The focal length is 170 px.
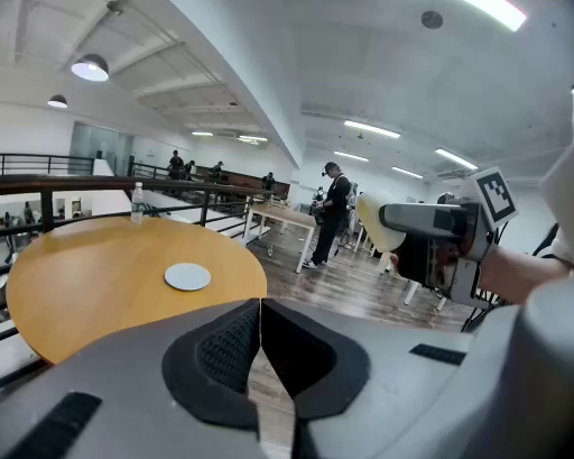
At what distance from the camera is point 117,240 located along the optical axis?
509mm

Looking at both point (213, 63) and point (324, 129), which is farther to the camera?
point (324, 129)

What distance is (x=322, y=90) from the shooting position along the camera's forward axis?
130.34 inches

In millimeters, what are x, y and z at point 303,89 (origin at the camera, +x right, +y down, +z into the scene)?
(518, -3391, 3390)

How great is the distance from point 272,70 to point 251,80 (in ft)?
2.547

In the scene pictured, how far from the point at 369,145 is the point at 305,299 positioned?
6.090 metres

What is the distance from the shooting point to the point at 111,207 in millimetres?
2629

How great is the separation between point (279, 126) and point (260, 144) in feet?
10.527

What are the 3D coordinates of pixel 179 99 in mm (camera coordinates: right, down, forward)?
(-3470, -4398, 4016)

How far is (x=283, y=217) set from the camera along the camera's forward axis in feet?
7.984

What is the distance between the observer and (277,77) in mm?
2155

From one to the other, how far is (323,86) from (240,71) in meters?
2.849

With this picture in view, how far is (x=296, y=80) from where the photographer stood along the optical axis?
9.976 ft

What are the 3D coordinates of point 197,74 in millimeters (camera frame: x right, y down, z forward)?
(-2124, -3951, 2903)

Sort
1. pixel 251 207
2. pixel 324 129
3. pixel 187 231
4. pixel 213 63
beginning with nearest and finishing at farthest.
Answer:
pixel 187 231 < pixel 213 63 < pixel 251 207 < pixel 324 129

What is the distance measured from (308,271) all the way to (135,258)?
97.31 inches

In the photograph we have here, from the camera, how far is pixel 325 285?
239.7 centimetres

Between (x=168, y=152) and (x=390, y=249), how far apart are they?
757.7cm

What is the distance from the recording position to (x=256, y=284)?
62.8 cm

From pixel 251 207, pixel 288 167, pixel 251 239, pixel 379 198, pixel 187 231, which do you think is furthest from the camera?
pixel 288 167

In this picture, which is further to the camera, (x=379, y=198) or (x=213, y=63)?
(x=213, y=63)

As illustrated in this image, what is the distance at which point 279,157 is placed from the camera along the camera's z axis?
5980 mm

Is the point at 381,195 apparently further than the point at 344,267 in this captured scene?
No
